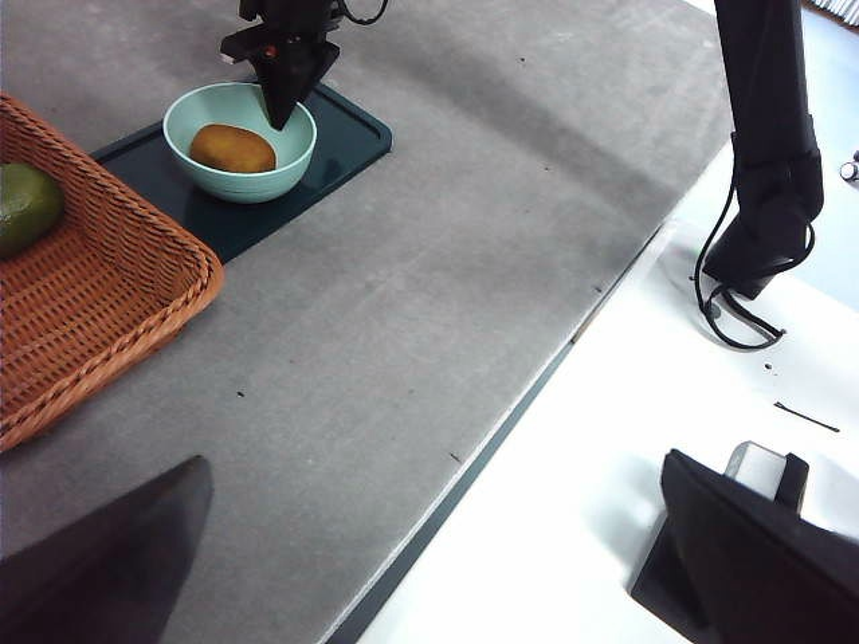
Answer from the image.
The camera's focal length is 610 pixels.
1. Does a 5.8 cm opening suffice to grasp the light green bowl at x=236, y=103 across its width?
no
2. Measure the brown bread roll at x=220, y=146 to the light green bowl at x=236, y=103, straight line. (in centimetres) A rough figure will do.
roughly 7 cm
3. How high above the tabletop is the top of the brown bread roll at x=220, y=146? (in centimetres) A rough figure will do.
roughly 5 cm
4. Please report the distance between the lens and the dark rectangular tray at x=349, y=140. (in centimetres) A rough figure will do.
roughly 61 cm
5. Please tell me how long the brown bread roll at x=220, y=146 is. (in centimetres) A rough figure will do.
roughly 6 cm
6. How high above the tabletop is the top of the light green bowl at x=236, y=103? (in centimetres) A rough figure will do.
roughly 5 cm
